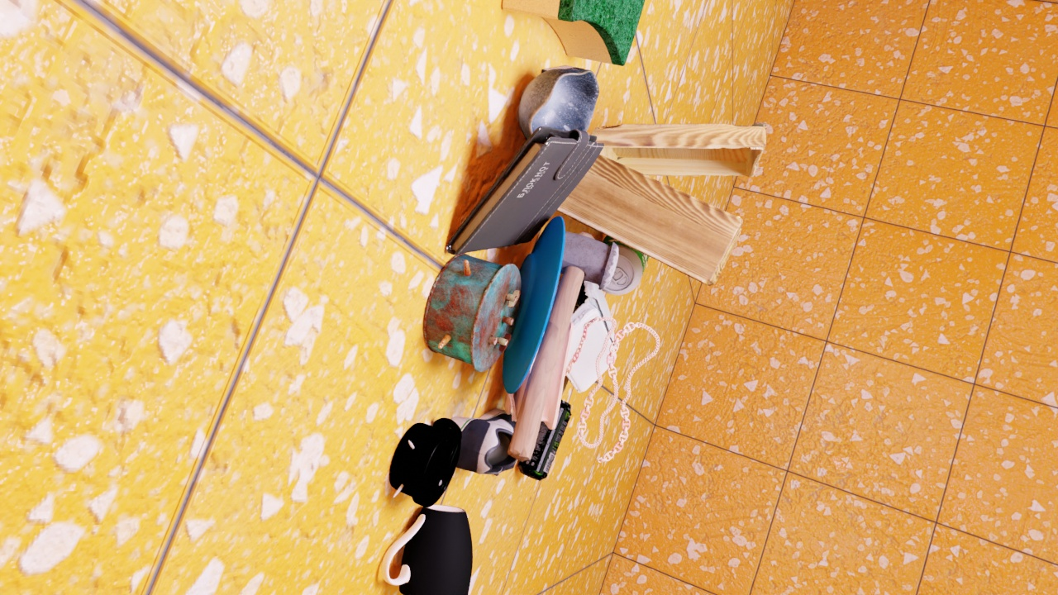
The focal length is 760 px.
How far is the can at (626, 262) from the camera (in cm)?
131.4
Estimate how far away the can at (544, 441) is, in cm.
128.6
